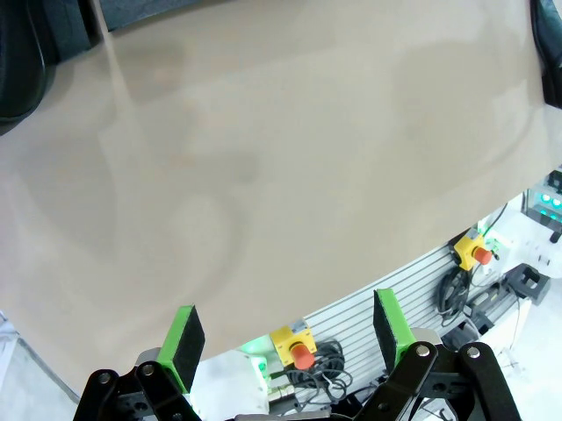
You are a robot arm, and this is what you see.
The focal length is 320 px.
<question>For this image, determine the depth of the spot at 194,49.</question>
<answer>About 261 millimeters from the camera.</answer>
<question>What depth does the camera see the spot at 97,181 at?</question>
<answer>Maybe 274 millimeters.</answer>
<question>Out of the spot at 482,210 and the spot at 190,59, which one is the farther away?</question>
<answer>The spot at 482,210 is farther.</answer>
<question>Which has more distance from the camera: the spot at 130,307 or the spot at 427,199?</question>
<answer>The spot at 427,199 lies farther out.</answer>
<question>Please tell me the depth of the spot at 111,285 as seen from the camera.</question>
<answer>Close to 317 millimeters.</answer>
